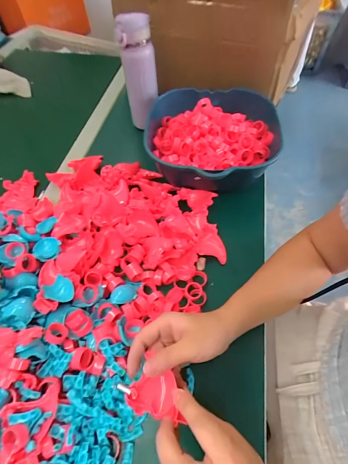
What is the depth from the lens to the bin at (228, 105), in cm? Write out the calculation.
Opposite edges: (143, 139), (282, 139)
Real size across the line of sight ~ 27.9 cm
Size in pixels = 282 - 143 = 139 px
Focal length ~ 270 px
Distance = focal length * real size / size in pixels = 270 * 27.9 / 139 = 54.2 cm
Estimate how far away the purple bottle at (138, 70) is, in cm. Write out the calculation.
Opposite edges: (125, 13), (143, 130)
Real size across the line of sight ~ 25.1 cm
Size in pixels = sqrt((143 - 125)**2 + (130 - 13)**2) = 118 px
Distance = focal length * real size / size in pixels = 270 * 25.1 / 118 = 57.4 cm
